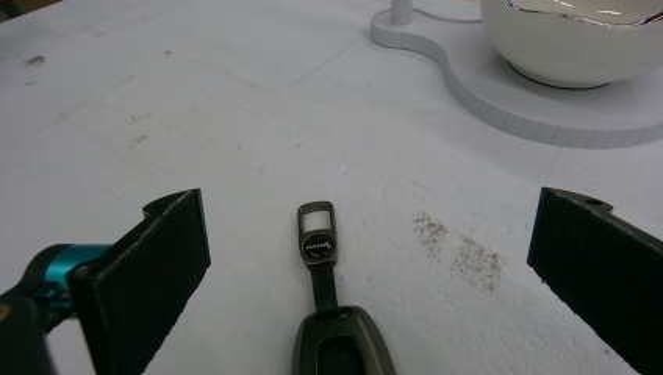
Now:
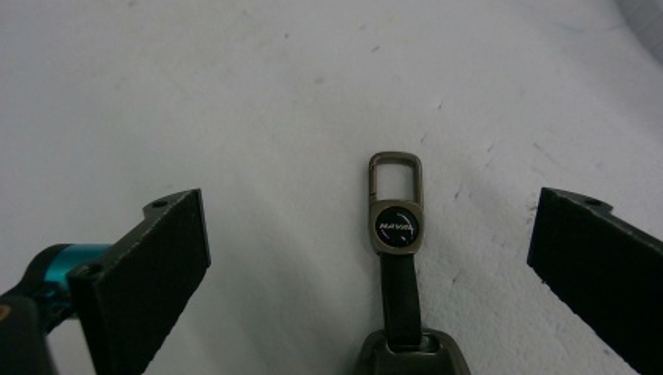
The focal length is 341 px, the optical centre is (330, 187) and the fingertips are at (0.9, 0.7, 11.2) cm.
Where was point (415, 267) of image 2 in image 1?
[336, 273]
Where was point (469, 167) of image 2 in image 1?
[370, 204]
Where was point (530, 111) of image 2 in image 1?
[407, 163]
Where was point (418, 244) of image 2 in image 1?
[334, 254]
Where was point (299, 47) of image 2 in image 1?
[247, 153]
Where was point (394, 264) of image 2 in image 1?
[319, 270]
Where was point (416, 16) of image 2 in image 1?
[325, 122]
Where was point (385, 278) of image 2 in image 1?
[314, 282]
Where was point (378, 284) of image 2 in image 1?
[310, 288]
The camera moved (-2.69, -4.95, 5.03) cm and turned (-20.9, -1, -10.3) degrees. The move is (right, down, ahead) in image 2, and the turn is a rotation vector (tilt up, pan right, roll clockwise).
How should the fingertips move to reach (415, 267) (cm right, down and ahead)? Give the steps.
In image 1: (336, 273)
Lens distortion: small
Corrected for the turn = (336, 273) rotated by (20.9, 1, 10.3) degrees = (338, 148)
Parallax in y = 148 - 267 = -119 px
Pixels from centre = 148 - 187 = -39 px
Depth = (focal length * move down - pixels from centre * move ahead) / parallax = (341 * (-4.95) - (-39) * 5.03) / (-119) = (-1687.95 - (-196.17)) / (-119) = -1491.78 / (-119) = 12.5 cm
Right of the camera = (x - centre x) * depth / focal length = (415 - 330) * 12.5 / 341 = 3.1 cm
Down from the camera = (y - centre y) * depth / focal length = (267 - 187) * 12.5 / 341 = 2.9 cm
From the fingertips = (right, down, depth) - fingertips = (3.1, 2.9, 12.5) - (0.9, 0.7, 11.2) = (2.2, 2.2, 1.3) cm
Between the fingers? no
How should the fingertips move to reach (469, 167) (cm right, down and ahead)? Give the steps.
In image 1: (370, 204)
Lens distortion: small
Corrected for the turn = (370, 204) rotated by (20.9, 1, 10.3) degrees = (386, 85)
Parallax in x = 386 - 469 = -83 px
Pixels from centre = 386 - 330 = 56 px
Depth = (focal length * move right - pixels from centre * move ahead) / parallax = (341 * (-2.69) - 56 * 5.03) / (-83) = (-917.29 - 281.68) / (-83) = -1198.97 / (-83) = 14.4 cm
Right of the camera = (x - centre x) * depth / focal length = (469 - 330) * 14.4 / 341 = 5.9 cm
Down from the camera = (y - centre y) * depth / focal length = (167 - 187) * 14.4 / 341 = -0.8 cm
From the fingertips = (right, down, depth) - fingertips = (5.9, -0.8, 14.4) - (0.9, 0.7, 11.2) = (5.0, -1.5, 3.2) cm
Between the fingers? no
